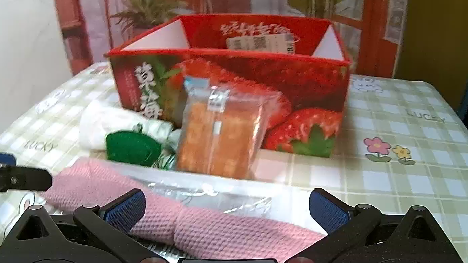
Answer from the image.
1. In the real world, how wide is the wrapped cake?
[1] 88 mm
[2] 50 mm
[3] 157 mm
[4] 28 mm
1
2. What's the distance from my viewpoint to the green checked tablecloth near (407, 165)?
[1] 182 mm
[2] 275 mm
2
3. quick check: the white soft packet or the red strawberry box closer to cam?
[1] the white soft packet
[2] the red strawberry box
2
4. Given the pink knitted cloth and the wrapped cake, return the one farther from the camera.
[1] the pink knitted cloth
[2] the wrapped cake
2
